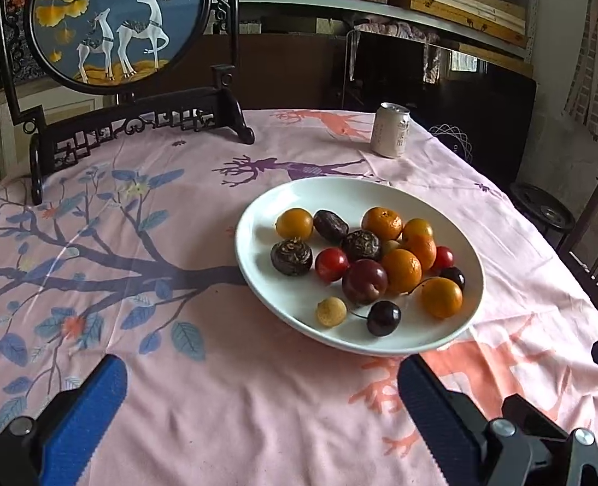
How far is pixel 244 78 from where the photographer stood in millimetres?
1135

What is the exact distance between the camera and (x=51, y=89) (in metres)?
0.93

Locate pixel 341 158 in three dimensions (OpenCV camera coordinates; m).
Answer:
(0.073, -0.141, 0.548)

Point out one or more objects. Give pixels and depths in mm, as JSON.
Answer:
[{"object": "drink can", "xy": [392, 130], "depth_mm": 548}, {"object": "red plum", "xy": [365, 281], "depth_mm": 279}, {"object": "white plate", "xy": [261, 220], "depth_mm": 357}, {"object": "dark wrinkled fruit", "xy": [291, 257], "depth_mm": 307}, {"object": "black carved stand", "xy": [119, 1], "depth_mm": 362}]

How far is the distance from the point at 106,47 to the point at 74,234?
30.2 cm

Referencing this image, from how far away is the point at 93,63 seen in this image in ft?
1.29

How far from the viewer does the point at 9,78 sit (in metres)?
0.31

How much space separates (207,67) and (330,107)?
491 millimetres

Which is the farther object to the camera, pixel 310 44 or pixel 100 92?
pixel 310 44

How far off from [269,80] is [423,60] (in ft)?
2.00

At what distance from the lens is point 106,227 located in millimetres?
360

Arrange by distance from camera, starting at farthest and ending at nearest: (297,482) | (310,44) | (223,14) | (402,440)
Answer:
(310,44) → (223,14) → (402,440) → (297,482)

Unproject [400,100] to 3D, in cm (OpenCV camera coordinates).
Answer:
(41.0, -55.7, 120.0)

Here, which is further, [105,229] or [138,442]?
[105,229]

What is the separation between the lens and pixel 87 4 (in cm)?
33.1

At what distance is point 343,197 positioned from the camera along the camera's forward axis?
415mm

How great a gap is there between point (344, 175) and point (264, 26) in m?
1.06

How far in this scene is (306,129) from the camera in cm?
64.3
